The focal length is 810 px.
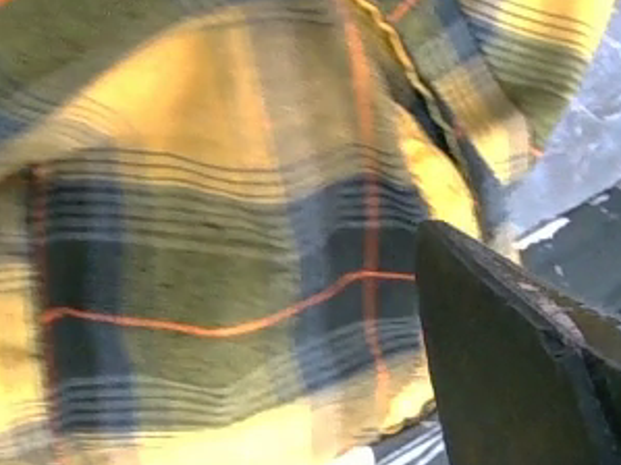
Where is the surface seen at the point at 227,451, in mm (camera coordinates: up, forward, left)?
(-64, 245, 25)

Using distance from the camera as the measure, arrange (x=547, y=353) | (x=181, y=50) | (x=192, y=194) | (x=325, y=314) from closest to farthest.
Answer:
(x=547, y=353) → (x=181, y=50) → (x=192, y=194) → (x=325, y=314)

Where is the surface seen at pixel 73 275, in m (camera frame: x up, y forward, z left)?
(-0.012, 0.215, 0.064)

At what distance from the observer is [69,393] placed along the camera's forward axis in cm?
22.5

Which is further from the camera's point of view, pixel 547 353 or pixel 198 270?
pixel 198 270

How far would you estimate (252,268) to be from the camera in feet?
0.707

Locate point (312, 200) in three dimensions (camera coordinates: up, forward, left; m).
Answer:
(0.008, 0.207, 0.000)

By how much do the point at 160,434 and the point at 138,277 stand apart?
0.163 ft

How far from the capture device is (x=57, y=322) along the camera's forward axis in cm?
21.7

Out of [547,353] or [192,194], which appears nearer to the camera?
[547,353]

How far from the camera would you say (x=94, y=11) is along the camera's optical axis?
15.4cm

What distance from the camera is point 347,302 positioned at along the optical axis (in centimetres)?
23.4

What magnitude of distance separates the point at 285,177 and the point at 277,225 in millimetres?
14

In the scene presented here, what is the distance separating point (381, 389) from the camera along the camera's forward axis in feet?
0.844

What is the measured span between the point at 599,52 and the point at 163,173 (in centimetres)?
27.2

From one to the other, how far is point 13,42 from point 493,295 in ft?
0.336

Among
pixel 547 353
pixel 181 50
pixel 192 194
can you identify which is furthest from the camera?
pixel 192 194

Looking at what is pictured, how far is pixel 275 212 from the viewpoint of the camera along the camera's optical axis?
0.682ft

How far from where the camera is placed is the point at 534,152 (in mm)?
295

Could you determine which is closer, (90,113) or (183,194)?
(90,113)

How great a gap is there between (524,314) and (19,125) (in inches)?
4.41

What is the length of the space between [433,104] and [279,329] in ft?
0.272

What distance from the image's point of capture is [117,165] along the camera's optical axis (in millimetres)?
208
